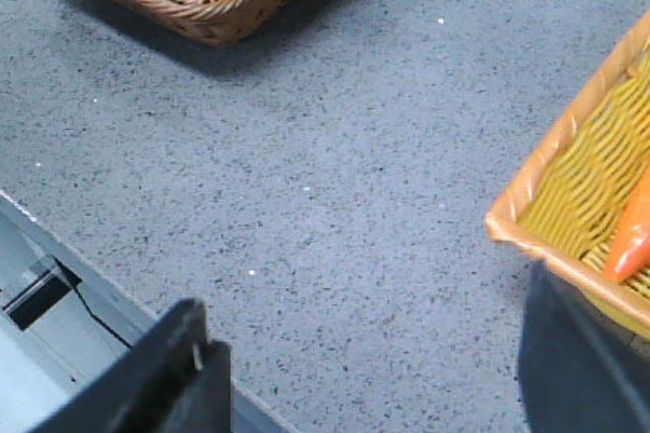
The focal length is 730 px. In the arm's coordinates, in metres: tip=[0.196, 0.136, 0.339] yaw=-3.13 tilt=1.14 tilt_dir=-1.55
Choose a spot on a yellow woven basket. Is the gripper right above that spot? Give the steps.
Yellow woven basket: at (582, 179)
Going straight down, the gripper lands: below the picture
Gap right in the picture ≈ 0.103 m
Gap up in the picture ≈ 0.189 m
Picture right, in the arm's axes = (cos(yaw), sin(yaw)) = (cos(-3.13), sin(-3.13)) = (-1.000, -0.012)
Picture up, in the arm's axes = (-sin(yaw), cos(yaw)) = (0.012, -1.000)
Move = gap right * picture right + gap up * picture up = 0.103 * (-1.000, -0.012) + 0.189 * (0.012, -1.000) = (-0.101, -0.190) m
Goal = tip + move = (0.196, 0.136) + (-0.101, -0.190) = (0.095, -0.054) m
Distance to move = sqrt((-0.101)^2 + (-0.190)^2) = 0.215 m
Lined up (within 0.02 m)? 0.215 >= 0.02, so no
